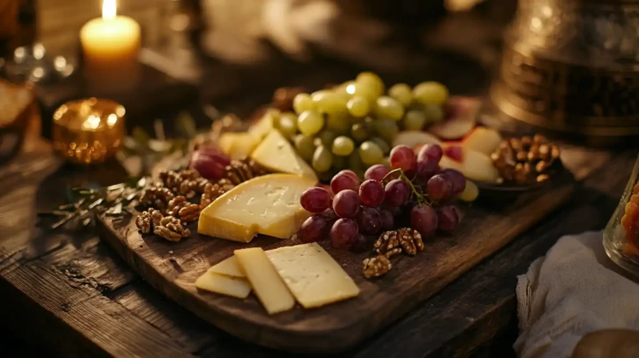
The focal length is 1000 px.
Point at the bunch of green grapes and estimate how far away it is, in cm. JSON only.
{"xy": [357, 121], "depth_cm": 87.8}
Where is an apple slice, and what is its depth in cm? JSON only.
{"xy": [473, 166], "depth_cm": 85.9}
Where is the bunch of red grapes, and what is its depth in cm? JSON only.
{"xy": [385, 199], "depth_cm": 79.6}
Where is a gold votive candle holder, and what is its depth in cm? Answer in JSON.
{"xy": [88, 130], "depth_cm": 90.1}
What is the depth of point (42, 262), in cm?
79.9
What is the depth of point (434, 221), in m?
0.793
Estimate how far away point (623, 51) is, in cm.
93.5
